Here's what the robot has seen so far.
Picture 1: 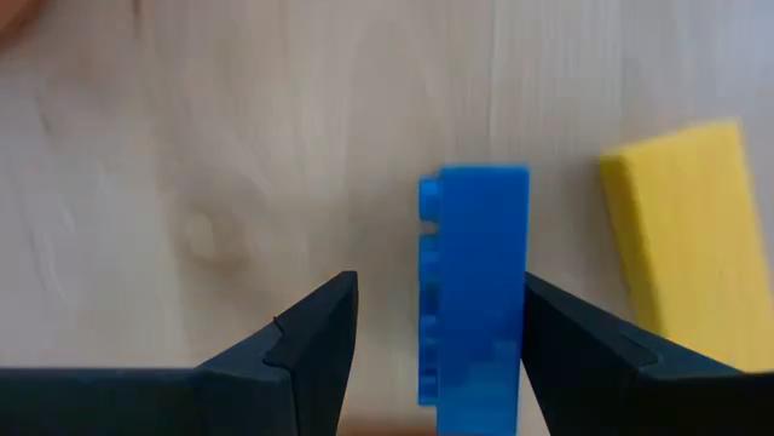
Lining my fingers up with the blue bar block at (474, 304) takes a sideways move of 9 mm to the right.
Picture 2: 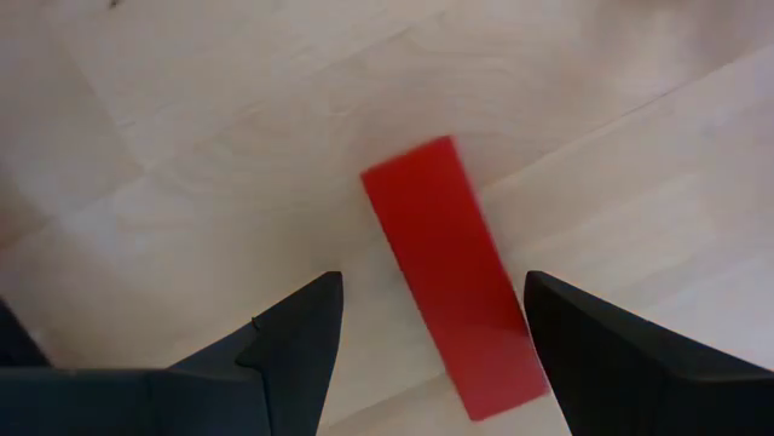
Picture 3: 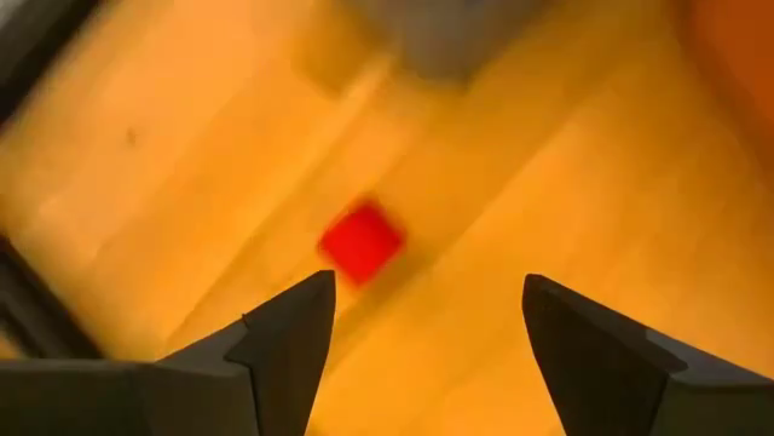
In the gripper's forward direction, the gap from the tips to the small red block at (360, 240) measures 93 mm.
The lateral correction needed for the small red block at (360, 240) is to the left.
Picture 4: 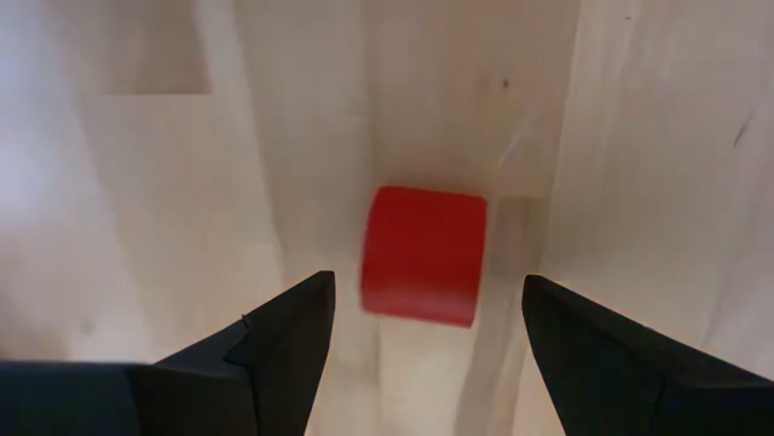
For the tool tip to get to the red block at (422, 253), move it 2 mm to the left, 15 mm up and 8 mm back.
